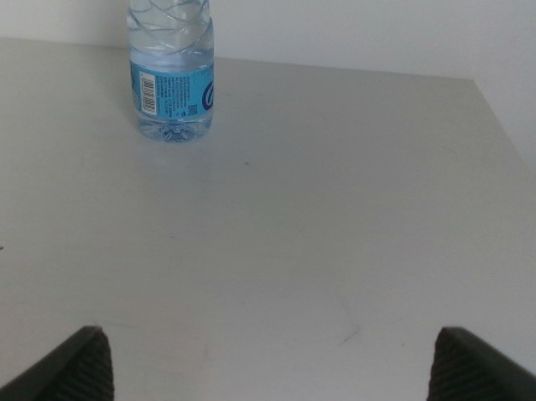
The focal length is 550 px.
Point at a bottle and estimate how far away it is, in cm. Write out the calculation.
Position in the image: (168, 23)
Edge pixels: (131, 71), (212, 71)
Apparent size = 212 - 131 = 81 px
Real size ≈ 6.4 cm
Depth = focal length · real size / apparent size = 550 · 6.4 / 81 = 43.5 cm
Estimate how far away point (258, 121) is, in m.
0.51
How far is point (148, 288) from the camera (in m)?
0.32
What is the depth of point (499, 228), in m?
0.39
